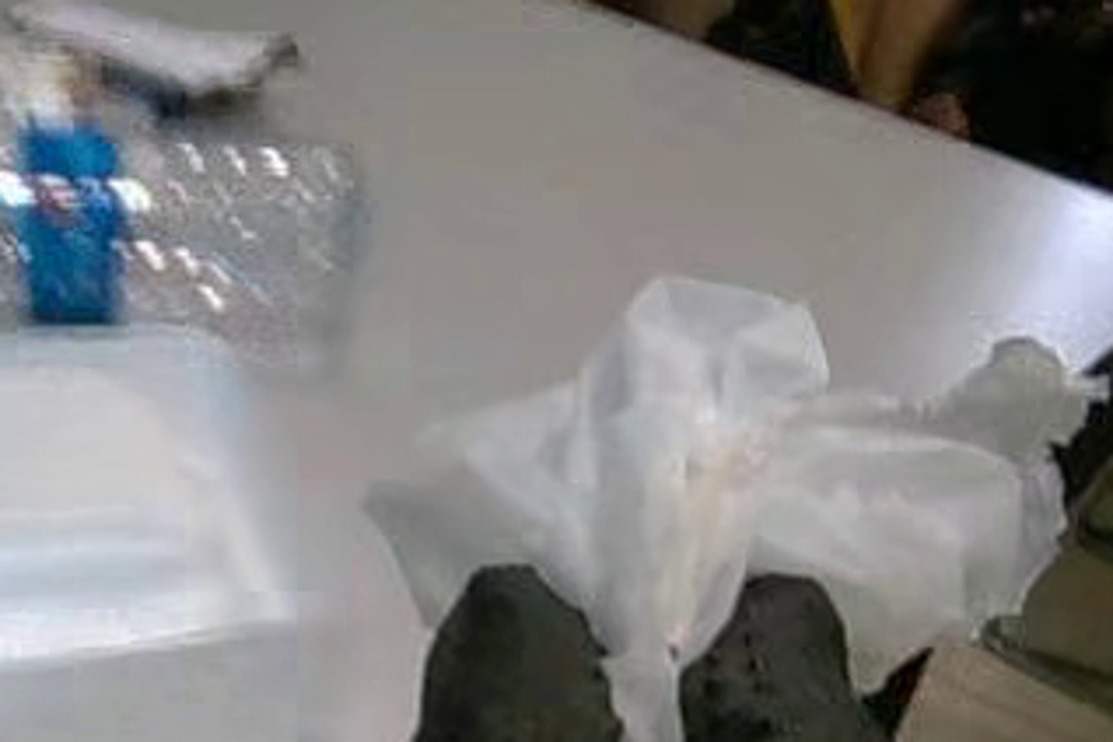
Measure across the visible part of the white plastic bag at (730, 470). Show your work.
Actual size ≈ 3.2 cm
Endpoints: (618, 329), (891, 671)
Size in the image = √((891 - 618)² + (671 - 329)²) = 438 px
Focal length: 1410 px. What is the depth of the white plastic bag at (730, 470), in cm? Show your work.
Depth = focal length × actual size / size in the image = 1410 × 3.2 / 438 = 10.3 cm
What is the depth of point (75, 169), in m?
0.347
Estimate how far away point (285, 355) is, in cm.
37.3
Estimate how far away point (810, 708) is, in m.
0.076
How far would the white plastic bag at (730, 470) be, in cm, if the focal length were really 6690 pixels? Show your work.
Depth = focal length × actual size / size in the image = 6690 × 3.2 / 438 = 48.9 cm
